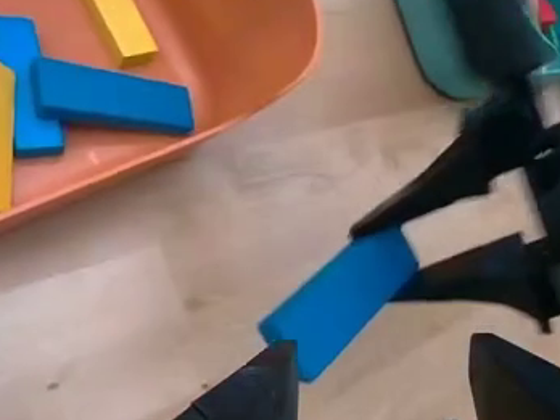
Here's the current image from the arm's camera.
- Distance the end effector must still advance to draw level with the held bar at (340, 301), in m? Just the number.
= 0.106
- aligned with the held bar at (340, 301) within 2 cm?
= no
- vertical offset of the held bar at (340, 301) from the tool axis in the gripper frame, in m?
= 0.031 down
